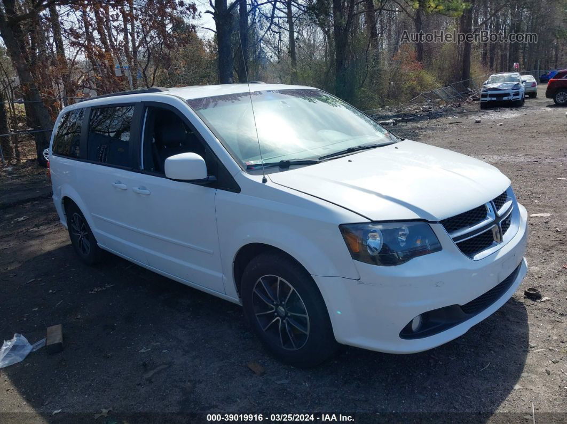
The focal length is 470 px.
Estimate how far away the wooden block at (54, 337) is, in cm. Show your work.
Edge pixels: (53, 325), (55, 353)
True size ~ 22.5 cm
Size in pixels = sqrt((55 - 53)**2 + (353 - 325)**2) = 28 px
Distance from the camera = focal length * true size / size in pixels = 470 * 22.5 / 28 = 377.7 cm
